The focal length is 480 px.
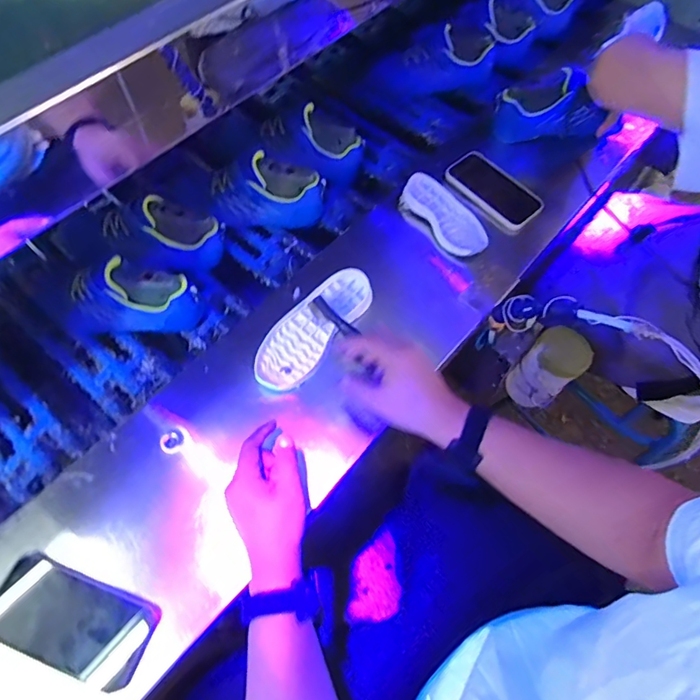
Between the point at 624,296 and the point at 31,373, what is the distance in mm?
966

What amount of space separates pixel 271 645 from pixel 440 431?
25.8 cm

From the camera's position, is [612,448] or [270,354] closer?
[270,354]

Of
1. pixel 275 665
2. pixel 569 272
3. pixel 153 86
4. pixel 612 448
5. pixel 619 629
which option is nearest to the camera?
pixel 619 629

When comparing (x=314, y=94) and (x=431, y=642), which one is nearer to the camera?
(x=431, y=642)

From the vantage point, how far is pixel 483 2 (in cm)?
97.4

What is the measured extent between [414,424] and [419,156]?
565mm

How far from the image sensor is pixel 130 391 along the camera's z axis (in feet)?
2.134

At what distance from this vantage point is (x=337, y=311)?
0.650 metres

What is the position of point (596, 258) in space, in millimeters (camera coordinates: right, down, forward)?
(468, -173, 912)

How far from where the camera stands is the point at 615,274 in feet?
2.715

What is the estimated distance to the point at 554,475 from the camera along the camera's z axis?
1.624 feet

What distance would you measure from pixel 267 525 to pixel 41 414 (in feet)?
1.242

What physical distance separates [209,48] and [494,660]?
46.23 inches

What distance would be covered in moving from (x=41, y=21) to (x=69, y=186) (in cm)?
72.2

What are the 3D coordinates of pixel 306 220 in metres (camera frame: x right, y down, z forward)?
(-0.069, -0.206, 0.761)

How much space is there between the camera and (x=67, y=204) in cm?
103.6

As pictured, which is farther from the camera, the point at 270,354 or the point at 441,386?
the point at 270,354

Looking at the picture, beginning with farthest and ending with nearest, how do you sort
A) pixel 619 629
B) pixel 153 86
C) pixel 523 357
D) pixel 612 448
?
pixel 612 448 → pixel 153 86 → pixel 523 357 → pixel 619 629

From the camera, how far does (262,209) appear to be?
2.430 feet

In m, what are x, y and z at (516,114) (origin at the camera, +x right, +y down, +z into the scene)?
(0.276, -0.391, 0.797)

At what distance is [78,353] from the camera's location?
2.239ft

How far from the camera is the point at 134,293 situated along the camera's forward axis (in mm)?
638
